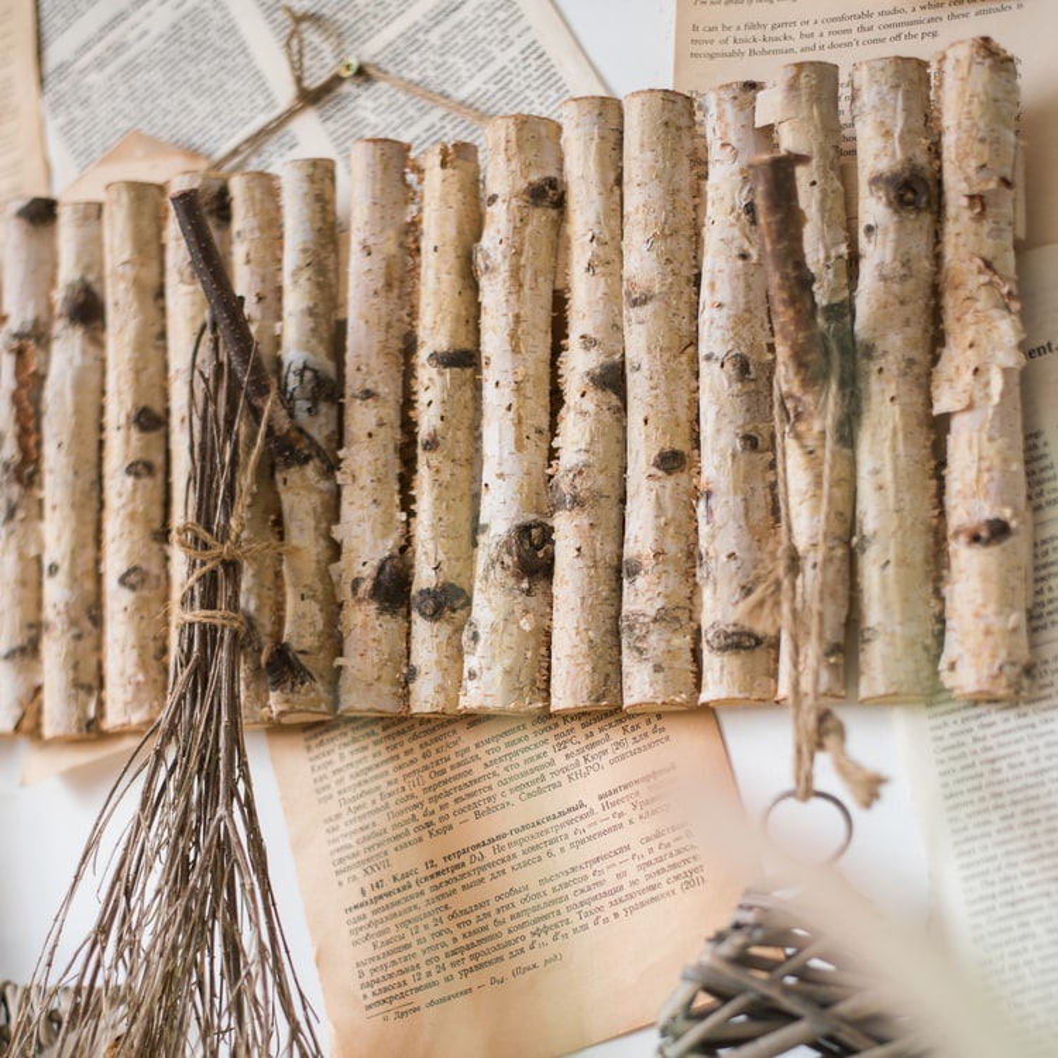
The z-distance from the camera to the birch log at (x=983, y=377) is 56 cm.
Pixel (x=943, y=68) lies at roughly 58 cm from the camera.
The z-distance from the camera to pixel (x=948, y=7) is 61 cm.
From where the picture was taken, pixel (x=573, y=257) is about 61 cm away.
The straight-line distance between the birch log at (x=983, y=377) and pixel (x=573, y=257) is 13 cm.
